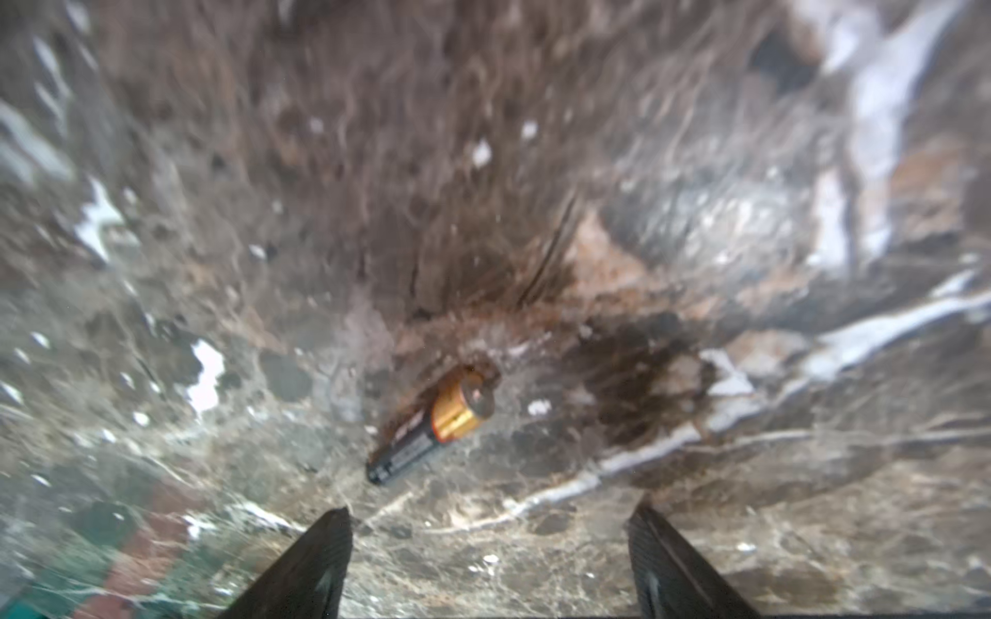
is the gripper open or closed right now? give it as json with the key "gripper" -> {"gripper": "open"}
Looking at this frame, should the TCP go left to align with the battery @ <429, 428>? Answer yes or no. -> yes
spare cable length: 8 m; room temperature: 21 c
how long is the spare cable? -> 8 m
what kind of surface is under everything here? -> it's a shiny brown stone surface with white veins, like marble.
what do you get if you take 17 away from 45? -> 45 minus 17 is 28.
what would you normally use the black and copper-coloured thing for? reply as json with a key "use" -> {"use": "powering small electronic devices"}
